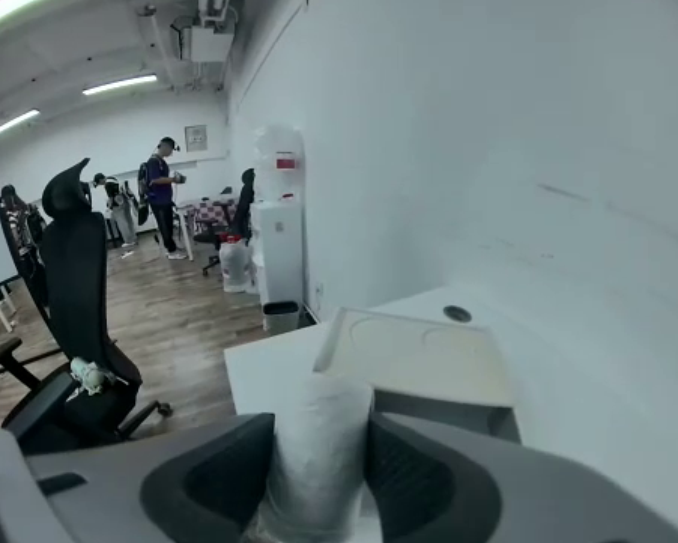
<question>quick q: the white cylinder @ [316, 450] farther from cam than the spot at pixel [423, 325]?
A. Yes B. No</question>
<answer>B.</answer>
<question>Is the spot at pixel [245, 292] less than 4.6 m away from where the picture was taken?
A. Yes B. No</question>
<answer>A.</answer>
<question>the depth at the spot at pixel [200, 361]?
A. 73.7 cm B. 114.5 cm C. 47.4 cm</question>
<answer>B.</answer>
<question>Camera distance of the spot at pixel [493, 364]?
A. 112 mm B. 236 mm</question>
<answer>B.</answer>
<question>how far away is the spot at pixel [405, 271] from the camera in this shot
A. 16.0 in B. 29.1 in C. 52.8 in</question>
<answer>B.</answer>
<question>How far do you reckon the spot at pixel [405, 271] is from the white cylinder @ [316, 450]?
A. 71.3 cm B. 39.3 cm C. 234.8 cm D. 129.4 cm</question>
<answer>A.</answer>
